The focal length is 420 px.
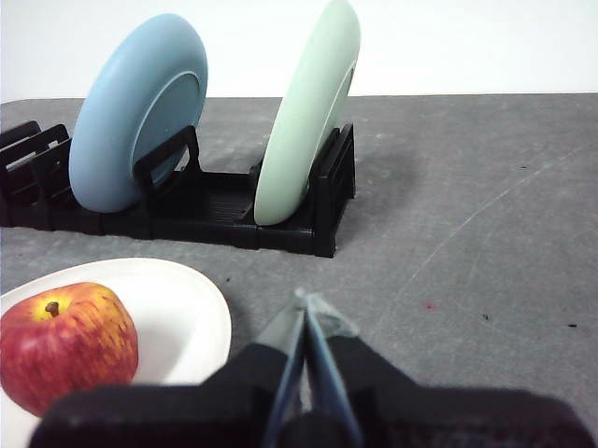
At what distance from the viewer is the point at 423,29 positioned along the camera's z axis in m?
0.68

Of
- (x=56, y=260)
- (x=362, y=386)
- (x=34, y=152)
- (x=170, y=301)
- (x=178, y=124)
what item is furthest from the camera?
(x=34, y=152)

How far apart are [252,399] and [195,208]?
1.329ft

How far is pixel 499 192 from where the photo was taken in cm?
42.9

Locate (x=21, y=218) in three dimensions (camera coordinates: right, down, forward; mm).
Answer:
(-296, -4, 440)

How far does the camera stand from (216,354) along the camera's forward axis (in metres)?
0.27

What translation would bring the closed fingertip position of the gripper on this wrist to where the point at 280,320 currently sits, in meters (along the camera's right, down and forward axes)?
(-0.006, -0.001, -0.026)

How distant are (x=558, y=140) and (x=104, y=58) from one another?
2.654ft

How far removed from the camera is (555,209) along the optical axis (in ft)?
1.29

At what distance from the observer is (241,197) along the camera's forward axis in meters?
0.46

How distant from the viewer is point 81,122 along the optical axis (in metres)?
0.31

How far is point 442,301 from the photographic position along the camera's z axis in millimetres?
307

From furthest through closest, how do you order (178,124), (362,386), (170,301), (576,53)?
(576,53) > (178,124) > (170,301) > (362,386)

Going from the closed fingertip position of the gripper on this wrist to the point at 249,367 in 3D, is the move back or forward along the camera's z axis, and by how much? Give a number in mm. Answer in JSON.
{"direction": "back", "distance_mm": 49}

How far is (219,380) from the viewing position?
0.08 meters

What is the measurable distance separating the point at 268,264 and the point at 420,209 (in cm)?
16.3

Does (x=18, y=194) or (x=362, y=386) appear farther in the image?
(x=18, y=194)

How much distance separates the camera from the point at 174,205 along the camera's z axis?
43.8 cm

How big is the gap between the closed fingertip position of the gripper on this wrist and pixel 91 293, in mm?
161

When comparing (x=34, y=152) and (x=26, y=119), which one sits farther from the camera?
(x=26, y=119)

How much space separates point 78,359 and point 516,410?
8.71 inches

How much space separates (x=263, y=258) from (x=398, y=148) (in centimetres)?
26.6

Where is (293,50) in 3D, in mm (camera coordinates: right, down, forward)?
(-22, -301, 740)

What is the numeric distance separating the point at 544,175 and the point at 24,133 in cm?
59.0

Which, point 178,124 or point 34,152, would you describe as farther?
point 34,152

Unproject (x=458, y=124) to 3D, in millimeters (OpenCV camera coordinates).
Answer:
(213, -138, 594)

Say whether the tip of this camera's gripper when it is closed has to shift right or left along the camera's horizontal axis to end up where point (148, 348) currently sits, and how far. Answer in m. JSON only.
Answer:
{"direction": "left", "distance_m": 0.109}
